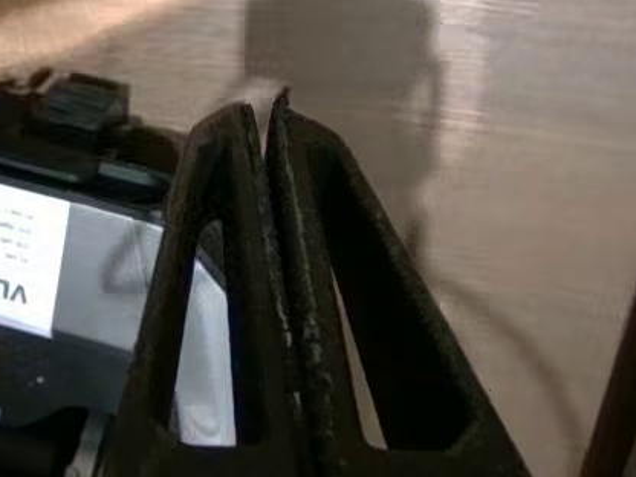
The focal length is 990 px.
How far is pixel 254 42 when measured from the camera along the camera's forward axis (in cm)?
80.9

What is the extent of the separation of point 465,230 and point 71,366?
35.6cm

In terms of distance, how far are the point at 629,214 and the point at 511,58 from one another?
0.151 m

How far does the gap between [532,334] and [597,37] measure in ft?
0.802

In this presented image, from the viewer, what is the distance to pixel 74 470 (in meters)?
0.712

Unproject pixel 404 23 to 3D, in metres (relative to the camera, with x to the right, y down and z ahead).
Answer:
(0.065, -0.172, 0.794)

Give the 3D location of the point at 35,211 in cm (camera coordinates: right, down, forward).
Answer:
(-17.8, -1.6, 59.6)

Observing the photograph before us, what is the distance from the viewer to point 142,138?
70.0 cm

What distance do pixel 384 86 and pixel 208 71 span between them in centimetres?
14.7

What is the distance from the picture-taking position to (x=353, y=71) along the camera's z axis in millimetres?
809

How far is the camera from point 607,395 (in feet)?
2.833

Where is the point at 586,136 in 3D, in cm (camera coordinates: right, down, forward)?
(20.1, -8.0, 79.9)

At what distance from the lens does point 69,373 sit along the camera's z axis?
0.630 meters

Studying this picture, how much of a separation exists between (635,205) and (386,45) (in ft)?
0.748

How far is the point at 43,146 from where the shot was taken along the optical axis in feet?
2.059

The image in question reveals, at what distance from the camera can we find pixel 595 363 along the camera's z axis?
0.855 metres

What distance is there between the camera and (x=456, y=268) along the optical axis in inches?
33.20
